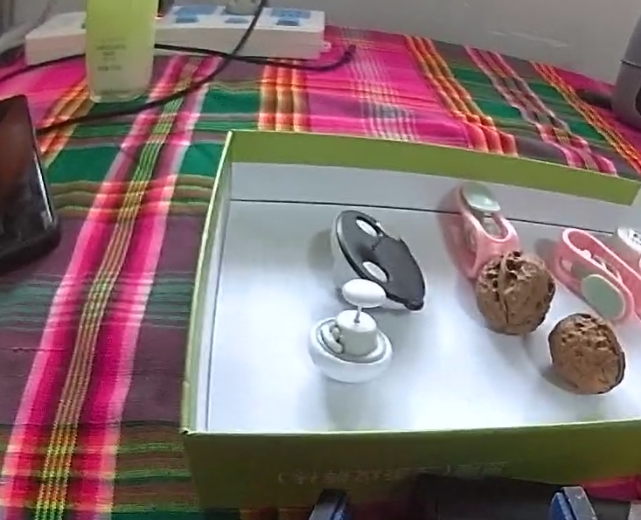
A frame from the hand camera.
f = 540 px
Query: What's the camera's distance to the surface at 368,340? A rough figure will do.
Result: 0.16 m
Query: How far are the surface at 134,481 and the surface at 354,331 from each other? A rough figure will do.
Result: 0.08 m
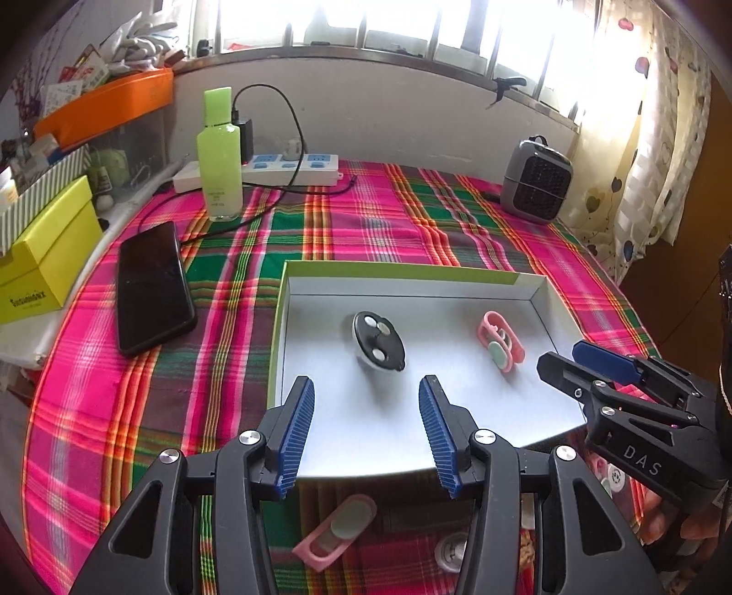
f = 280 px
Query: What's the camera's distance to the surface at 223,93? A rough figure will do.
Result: 0.19 m
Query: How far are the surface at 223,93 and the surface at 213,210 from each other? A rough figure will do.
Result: 0.13 m
